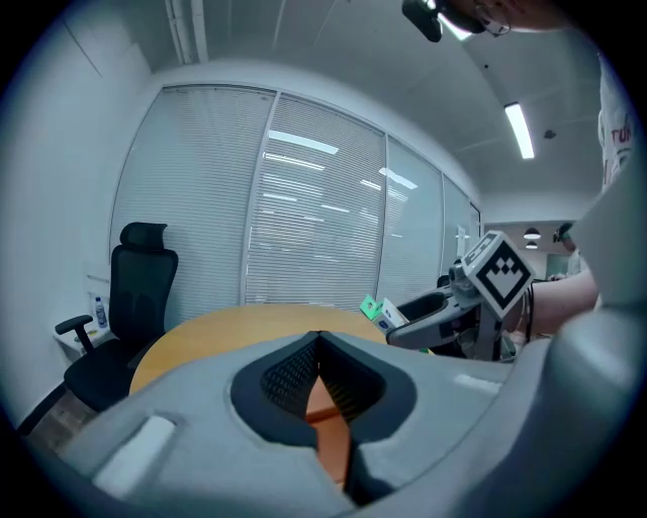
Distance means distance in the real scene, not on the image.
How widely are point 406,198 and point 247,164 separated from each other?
1517 mm

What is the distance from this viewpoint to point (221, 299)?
902 mm

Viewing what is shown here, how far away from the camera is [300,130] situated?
1012 millimetres

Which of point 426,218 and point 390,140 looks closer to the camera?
point 390,140

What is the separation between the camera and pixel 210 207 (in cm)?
84.5

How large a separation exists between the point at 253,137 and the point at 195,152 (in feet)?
1.414

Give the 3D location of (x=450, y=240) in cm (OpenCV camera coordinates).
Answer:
(185.3, -23.4, 183.9)

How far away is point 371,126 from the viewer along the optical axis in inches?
49.08

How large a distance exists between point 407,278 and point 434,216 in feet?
3.002

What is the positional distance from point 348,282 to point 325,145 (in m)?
1.158

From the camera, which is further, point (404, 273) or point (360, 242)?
point (404, 273)

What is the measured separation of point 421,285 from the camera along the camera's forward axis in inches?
63.17

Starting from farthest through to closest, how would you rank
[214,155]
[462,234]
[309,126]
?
[462,234]
[309,126]
[214,155]

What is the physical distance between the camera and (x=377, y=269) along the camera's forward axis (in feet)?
4.397

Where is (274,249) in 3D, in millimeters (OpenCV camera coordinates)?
(-329, -47, 1008)

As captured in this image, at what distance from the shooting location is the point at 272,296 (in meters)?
1.015

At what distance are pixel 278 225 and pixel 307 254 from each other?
0.958 feet

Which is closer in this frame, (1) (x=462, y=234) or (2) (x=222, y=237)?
(2) (x=222, y=237)

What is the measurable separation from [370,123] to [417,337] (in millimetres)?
1829

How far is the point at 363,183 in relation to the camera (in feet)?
4.071

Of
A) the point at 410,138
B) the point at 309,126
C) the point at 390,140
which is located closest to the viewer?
the point at 309,126

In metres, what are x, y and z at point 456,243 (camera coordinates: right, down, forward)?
(2.081, -0.203, 1.933)

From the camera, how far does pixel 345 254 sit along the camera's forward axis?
3.963ft
